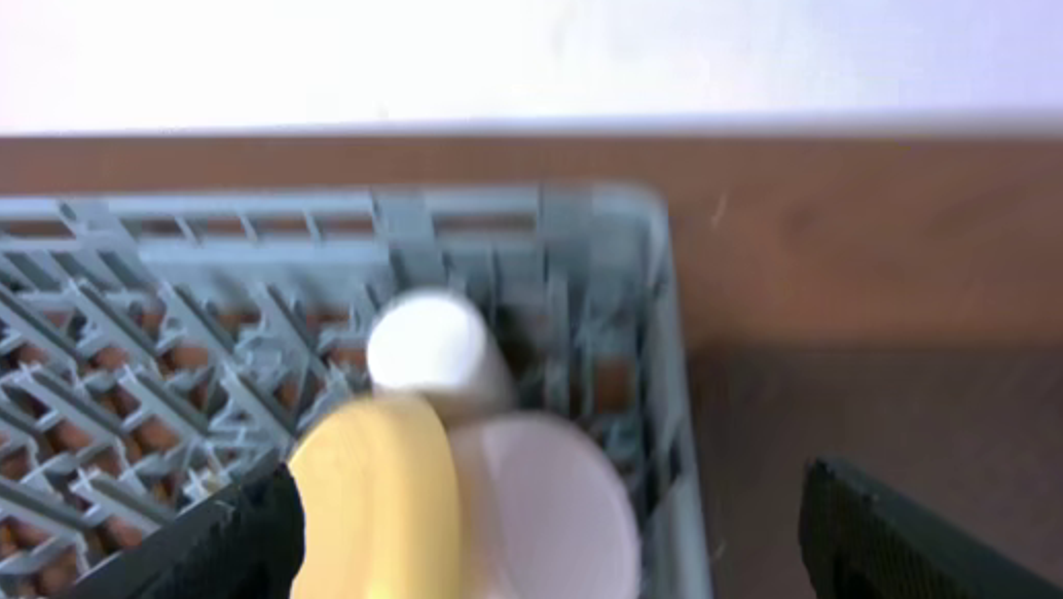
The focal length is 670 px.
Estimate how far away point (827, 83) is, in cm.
50.8
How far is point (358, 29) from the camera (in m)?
0.487
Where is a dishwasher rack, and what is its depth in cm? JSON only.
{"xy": [496, 213], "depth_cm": 38.4}
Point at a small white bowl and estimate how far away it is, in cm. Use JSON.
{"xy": [547, 515], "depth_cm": 28.1}
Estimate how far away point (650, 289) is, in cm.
36.9
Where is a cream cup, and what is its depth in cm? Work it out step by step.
Pixel: (434, 344)
Endpoints: (371, 374), (494, 340)
Apparent size = √((494 - 371)² + (374 - 340)²) = 128 px
Real size ≈ 5.9 cm
Distance from the camera = focal length × real size / apparent size = 670 × 5.9 / 128 = 30.9 cm
